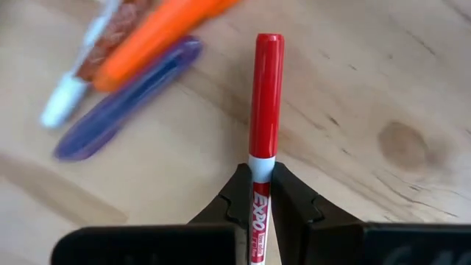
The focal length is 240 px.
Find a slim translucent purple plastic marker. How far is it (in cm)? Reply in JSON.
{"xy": [97, 127], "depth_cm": 10.7}
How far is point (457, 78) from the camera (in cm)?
9.2
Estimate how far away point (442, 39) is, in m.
0.088
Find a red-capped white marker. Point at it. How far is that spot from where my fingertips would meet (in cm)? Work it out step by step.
Where the fingertips would meet: at (260, 174), depth ≈ 10.9 cm
Red-capped white marker: at (270, 41), depth ≈ 8.5 cm
Ahead = object depth − fingertip depth = 8.5 − 10.9 = -2.4 cm
Right of the fingertips ≈ 0.1 cm
Down from the fingertips ≈ -5.1 cm
Distance = √(ahead² + right² + down²) = √((-2.4)² + 0.1² + (-5.1)²) = 5.6 cm
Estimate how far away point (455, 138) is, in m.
0.101
